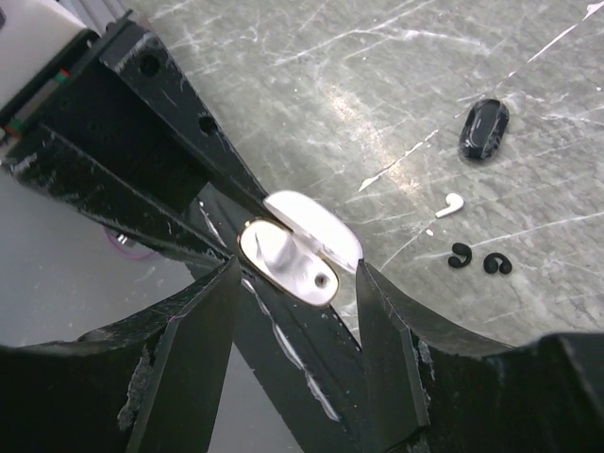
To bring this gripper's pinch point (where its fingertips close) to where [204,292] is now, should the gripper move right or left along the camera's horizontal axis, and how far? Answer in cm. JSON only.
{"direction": "left", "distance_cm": 2.5}

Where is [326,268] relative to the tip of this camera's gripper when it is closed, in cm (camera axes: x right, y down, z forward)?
(1.3, 0.2, 2.5)

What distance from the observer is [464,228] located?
1.290 feet

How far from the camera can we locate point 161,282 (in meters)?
0.46

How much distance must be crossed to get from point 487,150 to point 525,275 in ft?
0.43

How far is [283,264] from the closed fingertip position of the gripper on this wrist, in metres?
0.02

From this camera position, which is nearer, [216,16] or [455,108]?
[455,108]

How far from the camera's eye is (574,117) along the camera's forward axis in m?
0.38

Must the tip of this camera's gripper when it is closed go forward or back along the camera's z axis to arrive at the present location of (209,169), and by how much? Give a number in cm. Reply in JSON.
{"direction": "forward", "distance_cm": 2.0}

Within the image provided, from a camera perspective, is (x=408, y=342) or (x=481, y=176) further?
(x=481, y=176)

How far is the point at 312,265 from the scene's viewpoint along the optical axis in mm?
172

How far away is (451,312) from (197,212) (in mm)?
315

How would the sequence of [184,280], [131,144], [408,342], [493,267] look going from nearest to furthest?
[408,342] < [131,144] < [493,267] < [184,280]

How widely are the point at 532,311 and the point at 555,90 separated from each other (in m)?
0.23

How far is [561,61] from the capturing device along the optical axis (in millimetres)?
393

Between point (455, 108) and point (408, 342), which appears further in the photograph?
point (455, 108)

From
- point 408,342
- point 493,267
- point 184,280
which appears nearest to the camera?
point 408,342

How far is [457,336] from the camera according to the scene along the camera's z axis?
3.03 inches

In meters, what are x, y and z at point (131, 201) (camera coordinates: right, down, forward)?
(-0.073, -0.010, 0.153)

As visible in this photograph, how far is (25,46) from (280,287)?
133mm

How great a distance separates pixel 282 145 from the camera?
17.80 inches

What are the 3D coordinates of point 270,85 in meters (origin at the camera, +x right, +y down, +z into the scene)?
(-0.048, -0.175, 0.466)

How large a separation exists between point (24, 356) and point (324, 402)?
401 mm

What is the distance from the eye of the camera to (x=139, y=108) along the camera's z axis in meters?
0.16

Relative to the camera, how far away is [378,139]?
426 millimetres

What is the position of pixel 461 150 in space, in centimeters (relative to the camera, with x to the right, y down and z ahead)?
(16.6, -8.1, 40.4)

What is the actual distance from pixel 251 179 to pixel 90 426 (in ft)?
0.42
